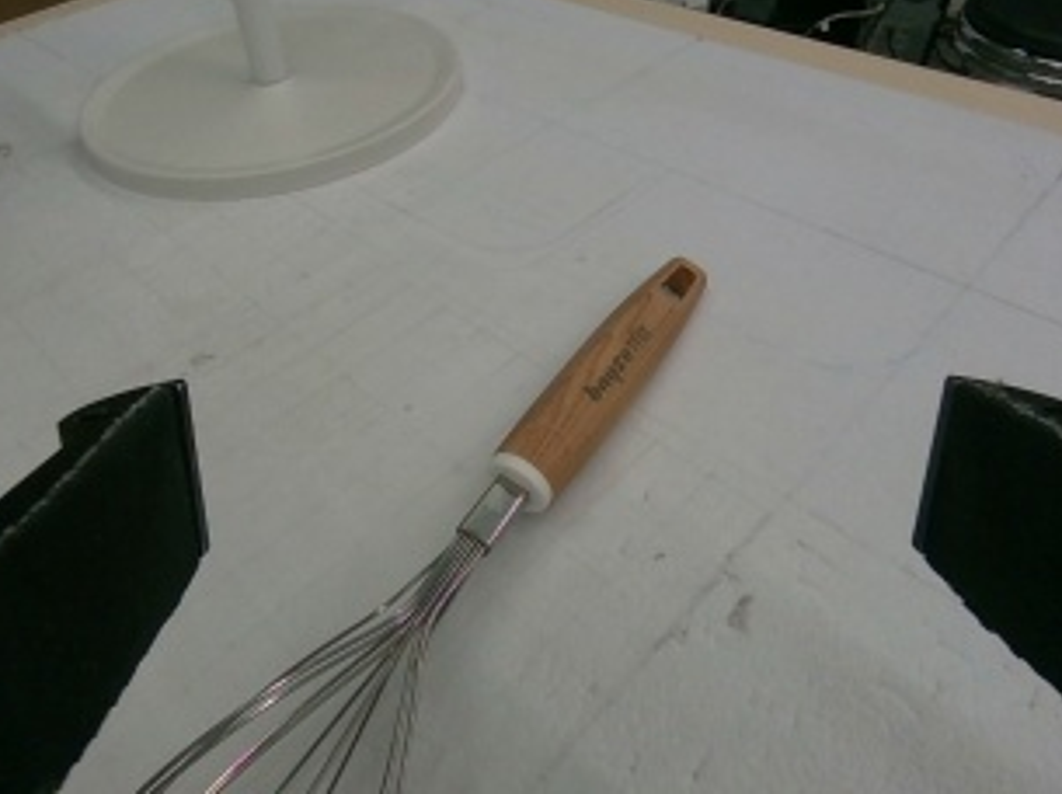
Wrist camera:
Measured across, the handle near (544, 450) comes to 22 millimetres.
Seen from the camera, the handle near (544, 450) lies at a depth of 205 millimetres.
